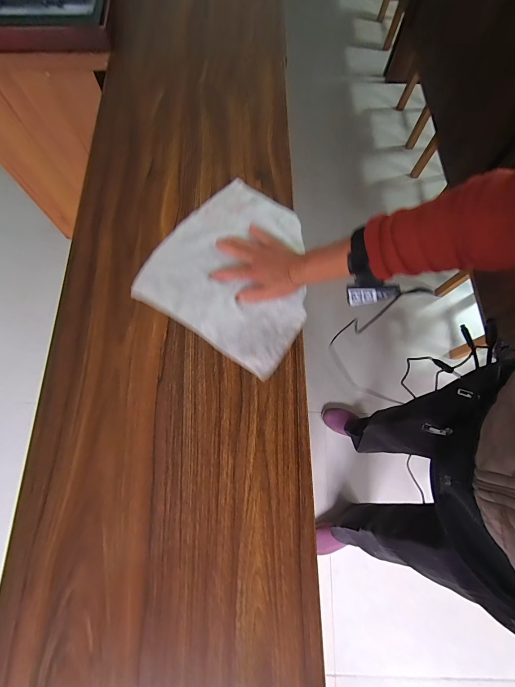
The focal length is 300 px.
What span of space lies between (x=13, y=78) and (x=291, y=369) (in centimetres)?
110.9

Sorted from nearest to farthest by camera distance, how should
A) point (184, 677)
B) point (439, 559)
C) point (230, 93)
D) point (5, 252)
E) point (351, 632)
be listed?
point (184, 677), point (439, 559), point (230, 93), point (351, 632), point (5, 252)

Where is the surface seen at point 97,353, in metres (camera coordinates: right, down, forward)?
(-0.257, 0.016, 0.490)

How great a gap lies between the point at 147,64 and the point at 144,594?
110.8cm

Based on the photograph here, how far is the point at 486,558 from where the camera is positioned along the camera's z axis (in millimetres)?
339

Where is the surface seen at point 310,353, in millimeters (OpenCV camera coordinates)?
(223, 41, 1284)

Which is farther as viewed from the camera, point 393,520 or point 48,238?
point 48,238

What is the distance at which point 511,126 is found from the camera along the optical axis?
3.152ft

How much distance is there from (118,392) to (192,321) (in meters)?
0.157

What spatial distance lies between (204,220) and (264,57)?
0.508 m

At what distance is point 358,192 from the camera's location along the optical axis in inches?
67.36

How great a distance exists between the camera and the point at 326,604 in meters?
1.077

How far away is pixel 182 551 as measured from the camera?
0.400 meters

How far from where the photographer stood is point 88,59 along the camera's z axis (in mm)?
769

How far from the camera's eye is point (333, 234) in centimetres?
169.0

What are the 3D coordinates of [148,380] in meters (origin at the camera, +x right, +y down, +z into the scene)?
(-0.170, 0.058, 0.476)

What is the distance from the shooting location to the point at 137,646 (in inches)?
14.65

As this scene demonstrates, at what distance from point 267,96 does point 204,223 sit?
37.2 cm

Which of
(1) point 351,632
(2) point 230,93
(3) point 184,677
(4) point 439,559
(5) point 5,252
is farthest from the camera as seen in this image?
(5) point 5,252

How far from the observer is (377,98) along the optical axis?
80.48 inches

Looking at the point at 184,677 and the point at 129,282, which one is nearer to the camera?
the point at 184,677

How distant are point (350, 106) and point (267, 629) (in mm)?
2540

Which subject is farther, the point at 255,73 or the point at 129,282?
the point at 255,73
